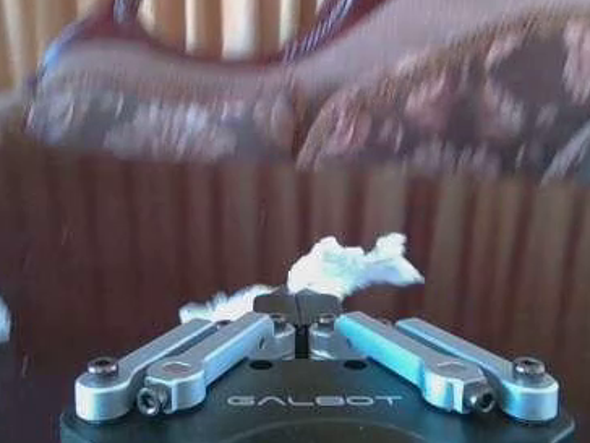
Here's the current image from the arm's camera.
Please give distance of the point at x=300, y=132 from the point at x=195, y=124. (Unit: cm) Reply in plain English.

The distance separating the point at x=300, y=132 and the point at x=195, y=124 is roughly 25.7 cm.

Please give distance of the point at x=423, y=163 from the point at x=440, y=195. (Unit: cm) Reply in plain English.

The distance separating the point at x=423, y=163 and the point at x=440, y=195 is roughly 91.3 cm.

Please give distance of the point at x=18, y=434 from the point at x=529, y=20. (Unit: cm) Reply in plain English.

The distance separating the point at x=18, y=434 and the point at x=529, y=20 is roughly 134.0 cm.

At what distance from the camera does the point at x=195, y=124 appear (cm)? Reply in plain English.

The z-distance from the camera to the point at x=195, y=124 is 152.1 cm.

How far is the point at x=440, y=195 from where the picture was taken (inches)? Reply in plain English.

The range from the camera to the point at x=440, y=195 is 19.3 in.

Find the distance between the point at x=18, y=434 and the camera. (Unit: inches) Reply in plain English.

The estimated depth of the point at x=18, y=434 from the camera is 10.0 in.

